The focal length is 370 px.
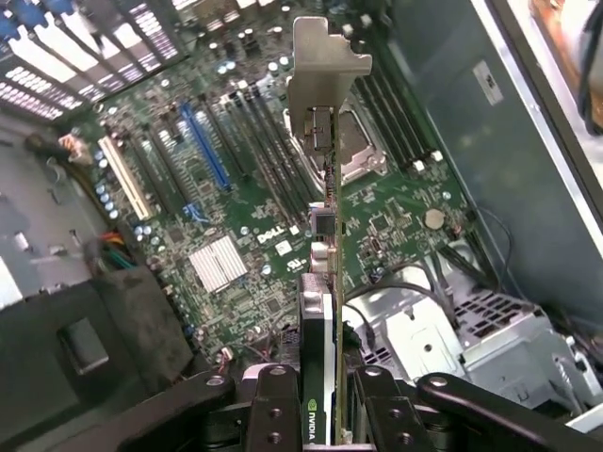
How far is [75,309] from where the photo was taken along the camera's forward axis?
0.774 ft

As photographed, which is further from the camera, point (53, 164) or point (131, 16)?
point (53, 164)

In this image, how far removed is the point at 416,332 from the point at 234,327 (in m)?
0.176

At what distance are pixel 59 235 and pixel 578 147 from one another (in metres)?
0.366

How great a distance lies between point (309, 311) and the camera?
5.15 inches

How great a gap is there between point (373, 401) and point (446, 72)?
29.2 cm

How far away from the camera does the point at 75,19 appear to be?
25.6 centimetres

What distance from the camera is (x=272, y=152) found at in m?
0.364

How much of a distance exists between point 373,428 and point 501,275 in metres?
0.340

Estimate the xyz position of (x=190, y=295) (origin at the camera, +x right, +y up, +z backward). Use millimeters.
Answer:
(-109, -64, -367)

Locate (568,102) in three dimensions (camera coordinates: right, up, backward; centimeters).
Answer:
(28.3, 13.5, -38.7)

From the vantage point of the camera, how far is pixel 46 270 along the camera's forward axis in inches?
9.89

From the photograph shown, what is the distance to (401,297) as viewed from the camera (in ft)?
1.234

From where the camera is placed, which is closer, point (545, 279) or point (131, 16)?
point (131, 16)

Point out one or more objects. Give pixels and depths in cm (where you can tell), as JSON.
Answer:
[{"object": "gpu", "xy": [326, 236]}, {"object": "motherboard", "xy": [227, 187], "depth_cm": 36.5}]

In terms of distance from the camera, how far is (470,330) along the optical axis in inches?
12.65

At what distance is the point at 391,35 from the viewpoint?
14.16 inches

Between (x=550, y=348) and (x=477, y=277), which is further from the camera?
(x=477, y=277)
